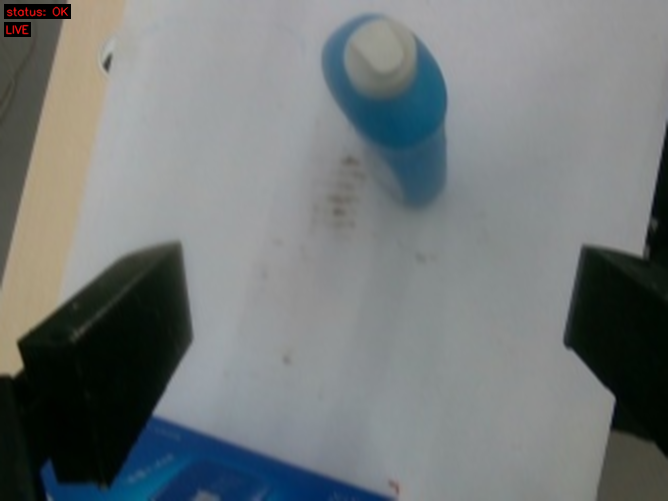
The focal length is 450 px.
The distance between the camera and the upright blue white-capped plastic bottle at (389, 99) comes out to 20.6 centimetres.
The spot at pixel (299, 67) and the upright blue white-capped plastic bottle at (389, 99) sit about 23.8 centimetres from each other.
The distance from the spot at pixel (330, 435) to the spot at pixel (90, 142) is 38.4 centimetres.
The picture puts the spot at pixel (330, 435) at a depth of 38.1 centimetres.
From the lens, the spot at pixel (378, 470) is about 37.0 centimetres away.
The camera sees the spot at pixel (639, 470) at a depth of 87.3 centimetres.
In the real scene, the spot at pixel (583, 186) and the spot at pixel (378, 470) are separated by 28.1 centimetres, point to point.
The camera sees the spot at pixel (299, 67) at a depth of 41.4 centimetres.
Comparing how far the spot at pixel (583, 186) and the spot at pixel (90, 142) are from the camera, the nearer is the spot at pixel (583, 186).
